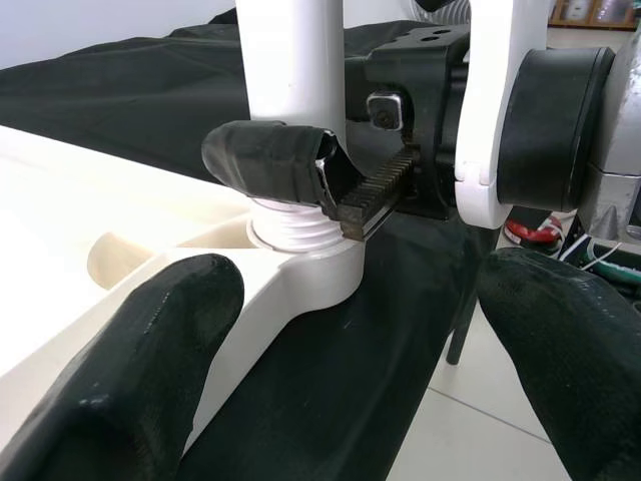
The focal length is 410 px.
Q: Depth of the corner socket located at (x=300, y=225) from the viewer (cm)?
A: 17.9
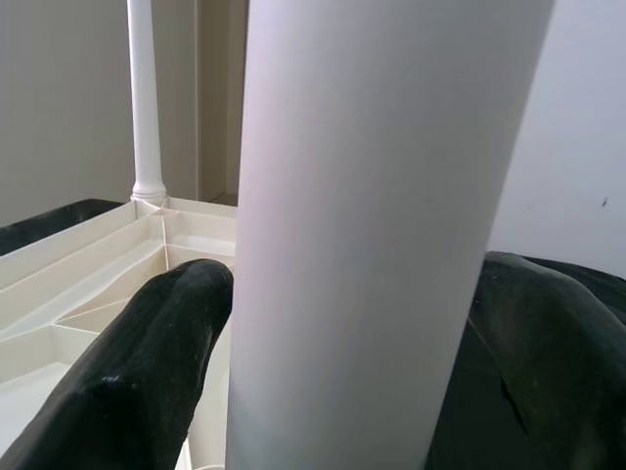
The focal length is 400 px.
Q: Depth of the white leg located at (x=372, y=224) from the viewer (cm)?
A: 5.8
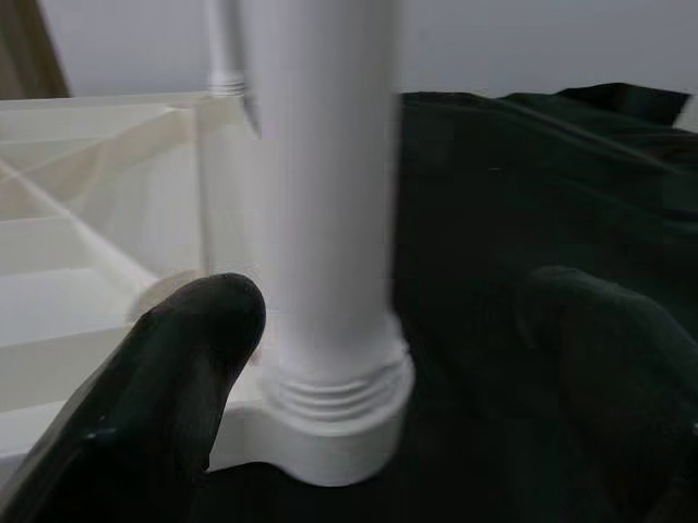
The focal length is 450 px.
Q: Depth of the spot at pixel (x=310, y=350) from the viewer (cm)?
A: 12.8
